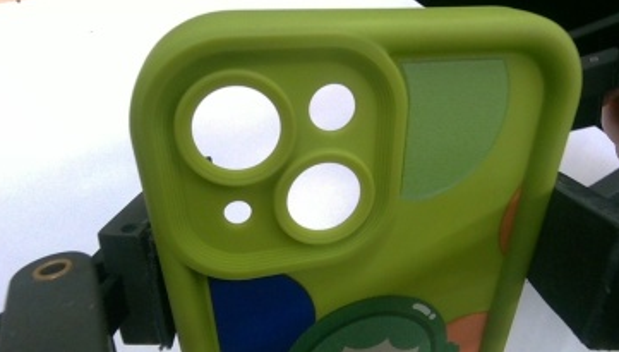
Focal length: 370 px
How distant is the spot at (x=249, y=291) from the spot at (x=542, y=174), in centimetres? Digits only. 5.8
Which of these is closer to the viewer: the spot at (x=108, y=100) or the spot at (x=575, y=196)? spot at (x=575, y=196)
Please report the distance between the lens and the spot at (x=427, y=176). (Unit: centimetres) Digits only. 6.3
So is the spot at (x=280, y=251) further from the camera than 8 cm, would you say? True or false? False
